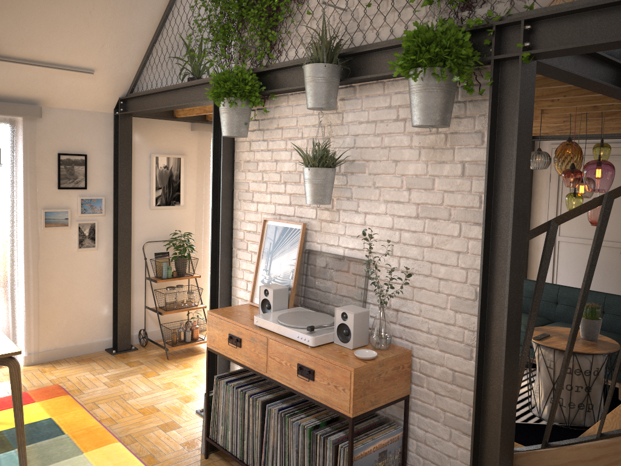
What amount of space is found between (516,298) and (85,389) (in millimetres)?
3642

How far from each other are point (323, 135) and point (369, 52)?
0.50 meters

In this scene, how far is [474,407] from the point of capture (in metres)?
2.40

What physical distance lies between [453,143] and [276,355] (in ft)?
4.67

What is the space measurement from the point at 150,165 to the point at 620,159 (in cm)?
536

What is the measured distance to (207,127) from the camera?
5921mm

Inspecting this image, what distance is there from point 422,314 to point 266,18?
2119 mm

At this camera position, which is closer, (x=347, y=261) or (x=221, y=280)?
(x=347, y=261)

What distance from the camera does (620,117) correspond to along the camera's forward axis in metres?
4.43

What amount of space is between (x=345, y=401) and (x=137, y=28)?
3.62 metres

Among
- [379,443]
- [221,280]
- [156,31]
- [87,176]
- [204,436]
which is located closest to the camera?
[379,443]

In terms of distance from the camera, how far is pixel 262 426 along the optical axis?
9.87 ft

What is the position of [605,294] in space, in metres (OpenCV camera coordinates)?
(2.83, 0.81, 5.16)

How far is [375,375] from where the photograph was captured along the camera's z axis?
255cm

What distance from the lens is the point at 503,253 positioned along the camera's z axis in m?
2.34

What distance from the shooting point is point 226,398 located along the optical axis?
10.7 feet

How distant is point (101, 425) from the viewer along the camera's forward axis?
3.82 m

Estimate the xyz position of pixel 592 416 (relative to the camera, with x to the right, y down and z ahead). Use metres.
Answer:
(2.08, 1.53, 3.98)

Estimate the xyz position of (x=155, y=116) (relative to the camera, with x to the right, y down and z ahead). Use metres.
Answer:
(-1.58, -0.96, 5.48)

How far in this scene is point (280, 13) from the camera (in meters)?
3.32

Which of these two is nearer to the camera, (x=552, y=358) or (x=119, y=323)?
(x=552, y=358)

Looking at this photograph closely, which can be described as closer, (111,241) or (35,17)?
(35,17)

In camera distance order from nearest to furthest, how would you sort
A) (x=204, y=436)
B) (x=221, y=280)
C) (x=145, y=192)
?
(x=204, y=436)
(x=221, y=280)
(x=145, y=192)
